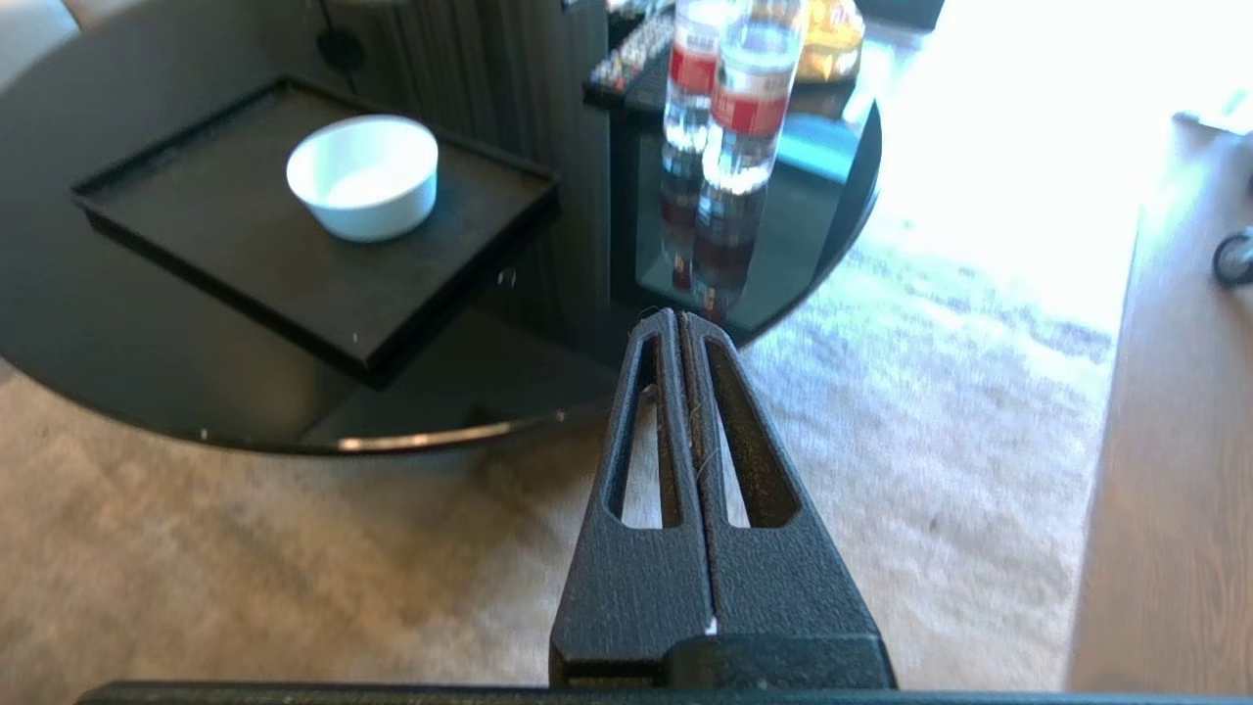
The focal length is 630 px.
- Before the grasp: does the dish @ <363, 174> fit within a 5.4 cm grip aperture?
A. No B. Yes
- A
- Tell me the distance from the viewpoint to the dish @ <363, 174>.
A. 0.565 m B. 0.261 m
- A
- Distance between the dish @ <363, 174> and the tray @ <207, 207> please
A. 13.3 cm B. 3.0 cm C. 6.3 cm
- A
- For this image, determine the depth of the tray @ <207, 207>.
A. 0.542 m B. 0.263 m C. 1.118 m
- A
